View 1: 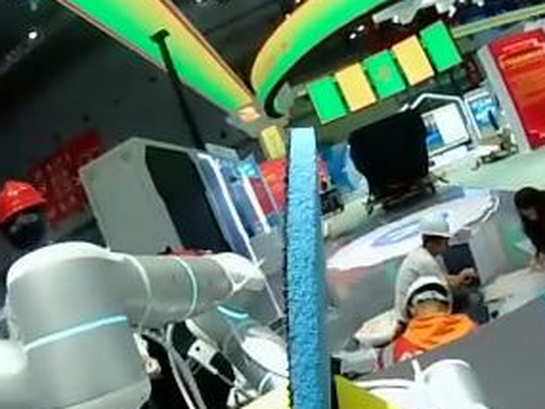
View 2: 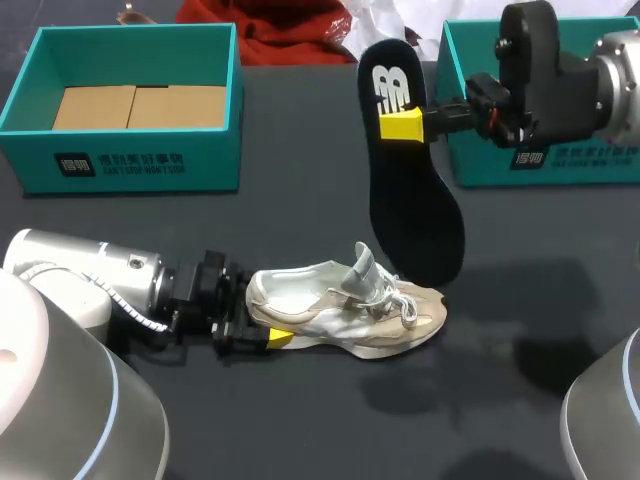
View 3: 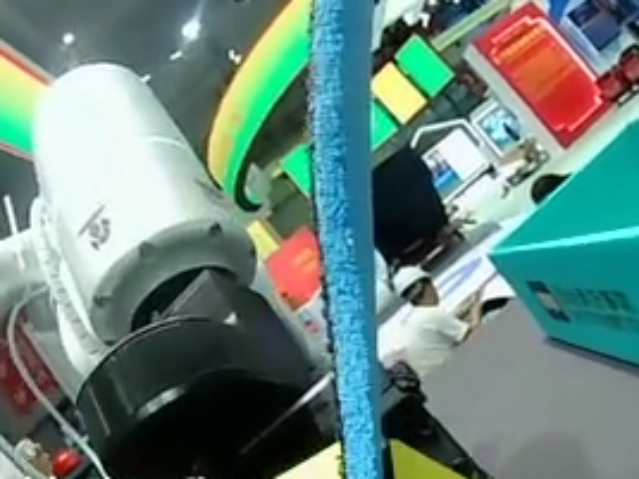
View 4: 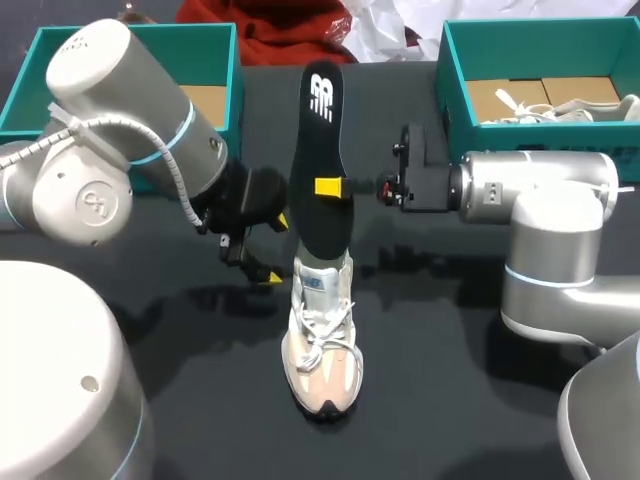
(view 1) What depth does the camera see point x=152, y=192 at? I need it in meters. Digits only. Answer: 5.16
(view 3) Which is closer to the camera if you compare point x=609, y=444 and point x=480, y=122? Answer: point x=609, y=444
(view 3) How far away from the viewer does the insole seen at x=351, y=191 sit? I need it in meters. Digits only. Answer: 0.08
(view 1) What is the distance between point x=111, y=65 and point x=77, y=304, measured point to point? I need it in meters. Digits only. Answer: 8.19
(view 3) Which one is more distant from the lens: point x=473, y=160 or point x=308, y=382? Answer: point x=473, y=160
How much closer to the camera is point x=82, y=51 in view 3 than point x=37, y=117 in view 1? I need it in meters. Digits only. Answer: 1.25
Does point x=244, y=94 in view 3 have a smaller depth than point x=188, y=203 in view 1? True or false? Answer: False.
